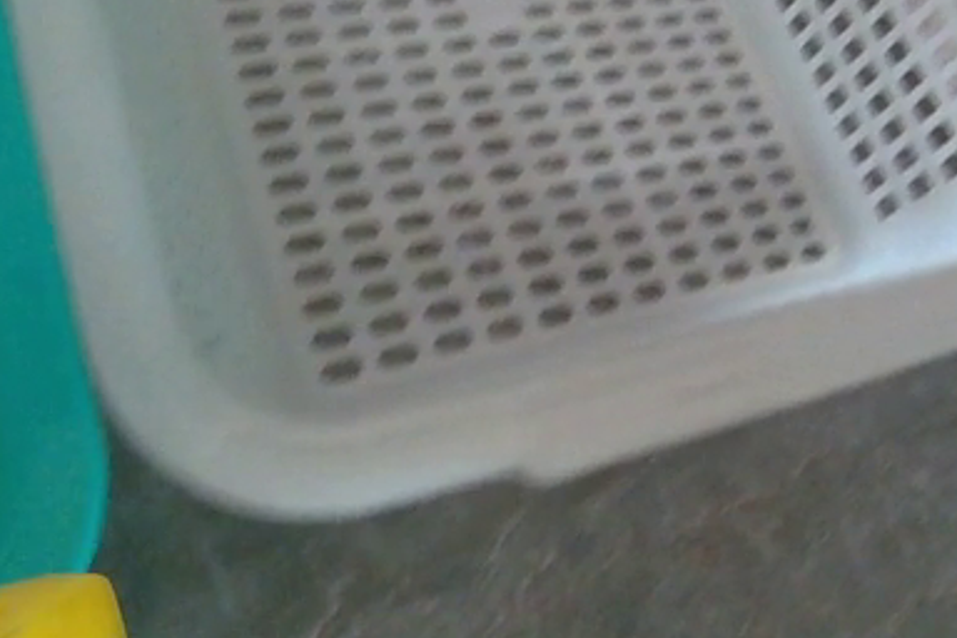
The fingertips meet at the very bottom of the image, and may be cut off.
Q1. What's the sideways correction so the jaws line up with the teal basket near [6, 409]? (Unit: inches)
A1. left 3.4 in

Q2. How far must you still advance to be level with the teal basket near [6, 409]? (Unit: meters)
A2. approximately 0.047 m

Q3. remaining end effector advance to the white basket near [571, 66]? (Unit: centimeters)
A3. approximately 25.0 cm

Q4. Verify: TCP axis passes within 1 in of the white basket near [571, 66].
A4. yes

